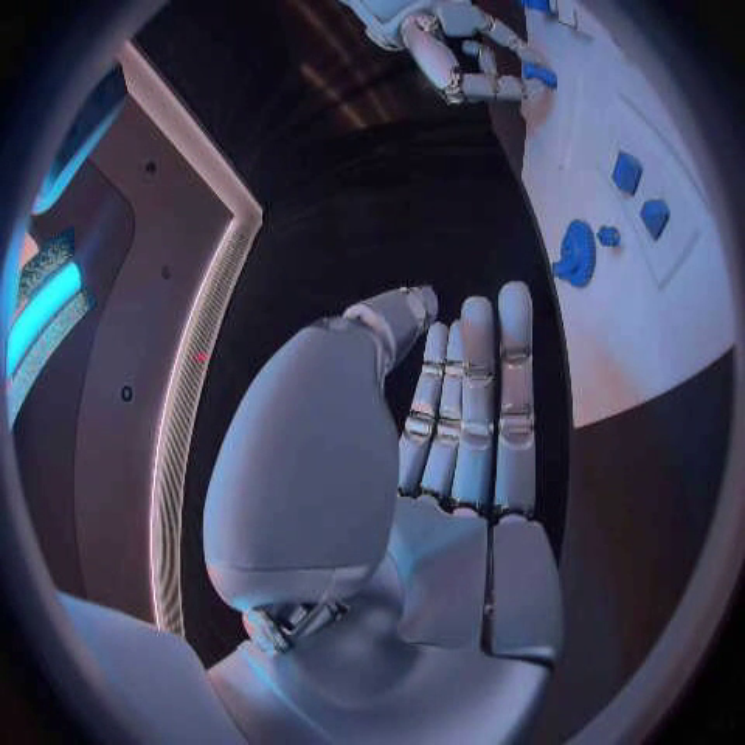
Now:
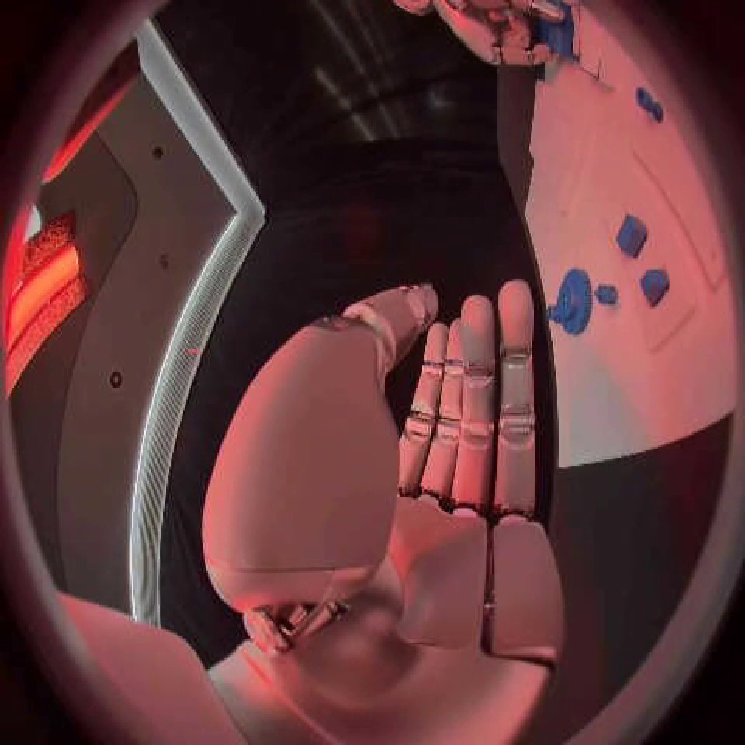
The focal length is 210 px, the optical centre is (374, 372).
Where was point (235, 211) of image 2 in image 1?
[232, 215]
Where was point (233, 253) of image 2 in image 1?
[234, 257]
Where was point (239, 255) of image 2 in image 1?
[240, 257]
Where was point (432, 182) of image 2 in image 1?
[427, 162]
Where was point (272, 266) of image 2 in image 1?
[273, 264]
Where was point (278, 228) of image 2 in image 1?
[277, 227]
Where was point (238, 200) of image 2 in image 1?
[234, 204]
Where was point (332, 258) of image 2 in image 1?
[333, 248]
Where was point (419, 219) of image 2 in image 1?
[417, 200]
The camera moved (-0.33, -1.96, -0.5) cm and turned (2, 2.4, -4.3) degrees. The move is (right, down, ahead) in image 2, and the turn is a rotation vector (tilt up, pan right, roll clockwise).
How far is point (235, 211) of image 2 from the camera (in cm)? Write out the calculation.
Same point in image 1: (232, 215)
Lens distortion: too large to triangulate
Depth by eye ≈ 131.8 cm
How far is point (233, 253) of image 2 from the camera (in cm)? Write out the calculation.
Same point in image 1: (234, 257)
Lens distortion: too large to triangulate
Depth by eye ≈ 131.4 cm
